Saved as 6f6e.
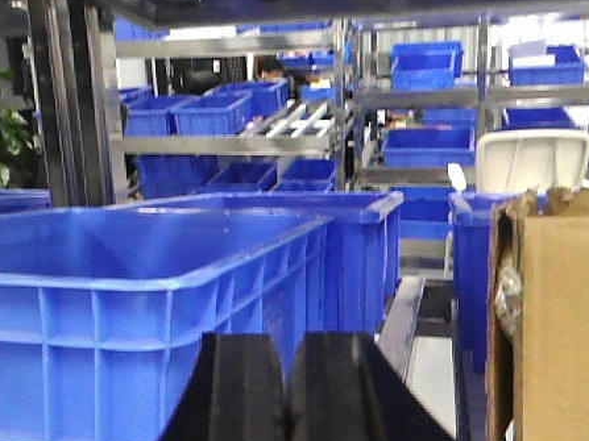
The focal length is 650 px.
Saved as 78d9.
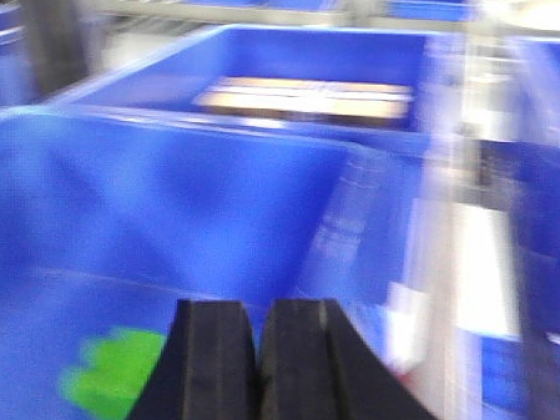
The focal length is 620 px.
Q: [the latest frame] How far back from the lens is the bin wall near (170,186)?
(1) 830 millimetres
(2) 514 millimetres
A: 2
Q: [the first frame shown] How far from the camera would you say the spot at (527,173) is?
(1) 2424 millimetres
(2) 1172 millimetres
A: 1
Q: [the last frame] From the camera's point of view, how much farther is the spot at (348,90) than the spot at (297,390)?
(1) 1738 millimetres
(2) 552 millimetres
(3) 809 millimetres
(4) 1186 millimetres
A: 3
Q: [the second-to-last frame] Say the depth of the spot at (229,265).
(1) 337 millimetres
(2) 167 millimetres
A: 1
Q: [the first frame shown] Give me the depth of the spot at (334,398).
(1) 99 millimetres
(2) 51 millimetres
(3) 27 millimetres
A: 1
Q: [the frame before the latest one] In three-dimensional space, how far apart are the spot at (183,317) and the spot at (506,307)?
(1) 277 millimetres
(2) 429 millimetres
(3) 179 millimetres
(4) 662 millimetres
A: 3
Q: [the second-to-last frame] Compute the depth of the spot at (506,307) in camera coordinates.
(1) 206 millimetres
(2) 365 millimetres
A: 2
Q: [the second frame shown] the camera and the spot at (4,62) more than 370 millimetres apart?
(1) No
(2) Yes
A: 2
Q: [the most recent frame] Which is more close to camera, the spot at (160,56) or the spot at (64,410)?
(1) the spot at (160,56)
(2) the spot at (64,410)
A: 2
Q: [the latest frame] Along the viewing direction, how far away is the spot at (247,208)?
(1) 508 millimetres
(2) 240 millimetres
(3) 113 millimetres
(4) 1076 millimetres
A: 1
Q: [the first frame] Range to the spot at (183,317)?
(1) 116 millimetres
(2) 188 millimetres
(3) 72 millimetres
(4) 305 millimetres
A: 4
